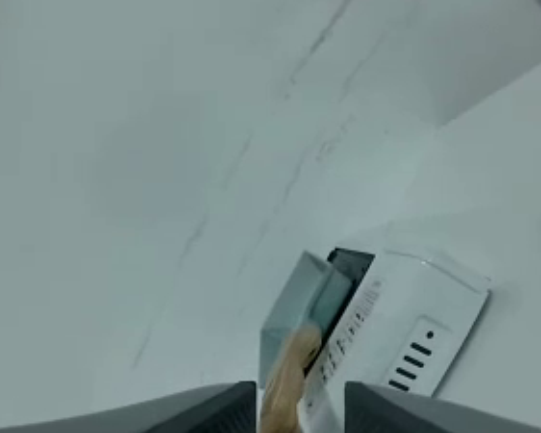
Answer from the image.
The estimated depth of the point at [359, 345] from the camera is 0.206m.
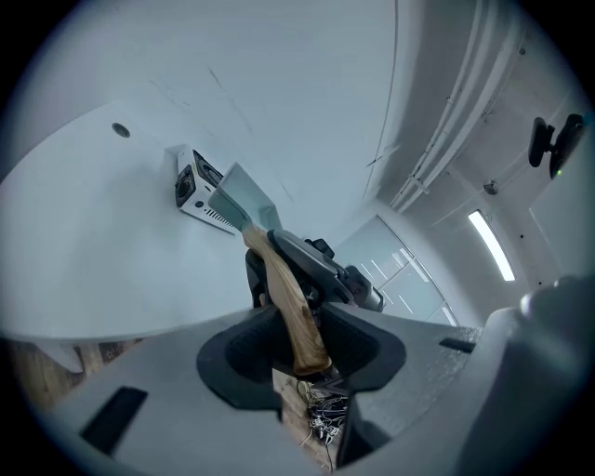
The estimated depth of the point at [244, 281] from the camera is 0.397m.
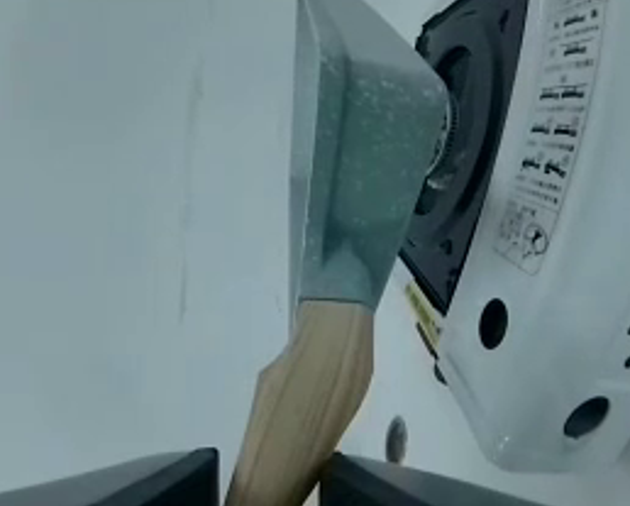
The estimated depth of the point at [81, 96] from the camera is 0.397m.
